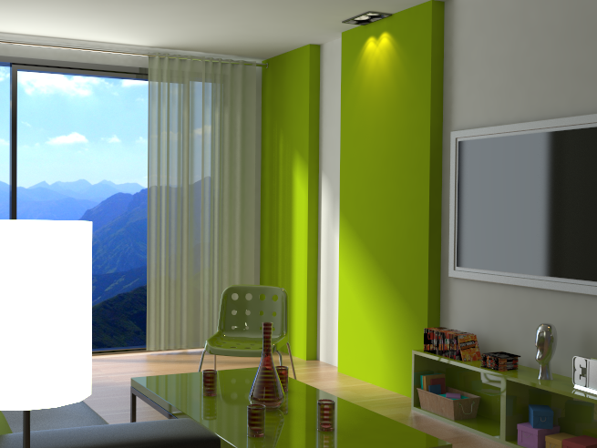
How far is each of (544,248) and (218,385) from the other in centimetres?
195

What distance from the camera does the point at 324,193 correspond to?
6.70 m

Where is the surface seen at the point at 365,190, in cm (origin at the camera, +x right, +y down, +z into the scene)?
(49, -24, 599)

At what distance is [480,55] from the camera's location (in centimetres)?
506

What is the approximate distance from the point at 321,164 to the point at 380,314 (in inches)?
60.0

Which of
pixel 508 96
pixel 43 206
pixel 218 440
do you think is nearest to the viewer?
pixel 218 440

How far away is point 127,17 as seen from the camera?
575cm

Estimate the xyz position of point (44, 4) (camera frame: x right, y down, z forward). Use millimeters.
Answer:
(-1712, -1484, 5345)

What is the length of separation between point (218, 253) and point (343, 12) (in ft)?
8.30

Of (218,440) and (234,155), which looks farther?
(234,155)

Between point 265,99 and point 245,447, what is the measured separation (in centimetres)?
475

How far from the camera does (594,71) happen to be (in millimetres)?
4308

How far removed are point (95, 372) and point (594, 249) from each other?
146 inches

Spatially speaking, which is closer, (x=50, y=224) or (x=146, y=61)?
(x=50, y=224)

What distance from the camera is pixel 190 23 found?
234 inches

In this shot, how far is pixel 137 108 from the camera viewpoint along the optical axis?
12815 millimetres

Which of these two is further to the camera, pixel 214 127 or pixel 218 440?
pixel 214 127

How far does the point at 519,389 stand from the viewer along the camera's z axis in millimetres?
4514

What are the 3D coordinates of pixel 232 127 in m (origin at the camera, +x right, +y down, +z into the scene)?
(-0.59, -0.87, 7.25)

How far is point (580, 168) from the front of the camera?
4.35 meters

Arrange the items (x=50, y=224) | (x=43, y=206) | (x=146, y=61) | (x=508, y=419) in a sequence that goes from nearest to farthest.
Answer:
(x=50, y=224) → (x=508, y=419) → (x=146, y=61) → (x=43, y=206)

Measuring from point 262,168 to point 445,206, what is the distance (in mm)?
2529

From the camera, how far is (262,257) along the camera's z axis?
7.48 meters
